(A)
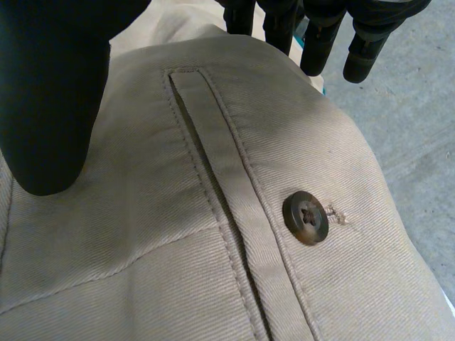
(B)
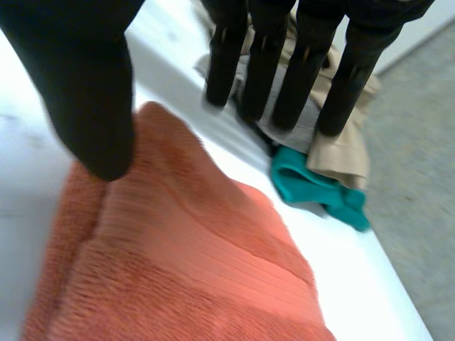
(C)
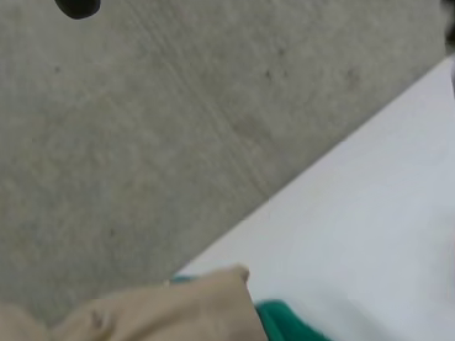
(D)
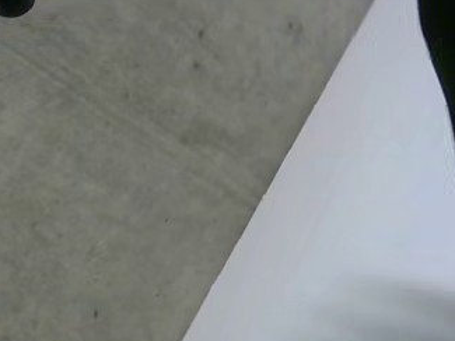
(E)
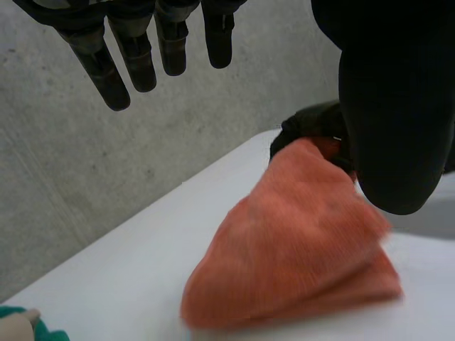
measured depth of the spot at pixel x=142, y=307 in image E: 0.352 m
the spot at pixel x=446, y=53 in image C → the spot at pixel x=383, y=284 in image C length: 0.549 m
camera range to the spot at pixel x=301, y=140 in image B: 0.354 m
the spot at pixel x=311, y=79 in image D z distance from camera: 0.706 m
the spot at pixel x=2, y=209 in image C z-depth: 0.643 m
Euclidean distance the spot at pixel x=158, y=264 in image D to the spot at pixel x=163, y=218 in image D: 0.053 m
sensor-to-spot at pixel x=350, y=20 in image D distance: 0.732 m
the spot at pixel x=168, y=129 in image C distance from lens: 0.679 m
